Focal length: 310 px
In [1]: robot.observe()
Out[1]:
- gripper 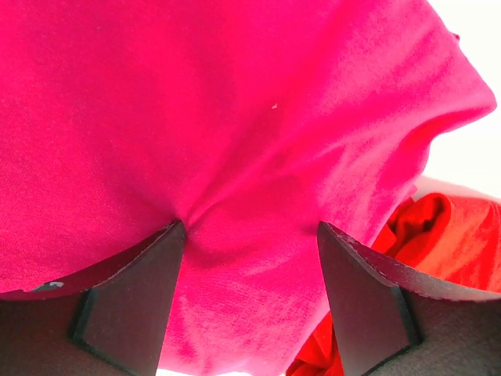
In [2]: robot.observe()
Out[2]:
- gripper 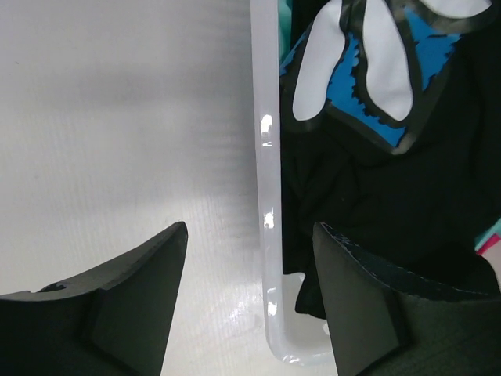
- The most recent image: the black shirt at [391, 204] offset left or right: Right by 10 cm
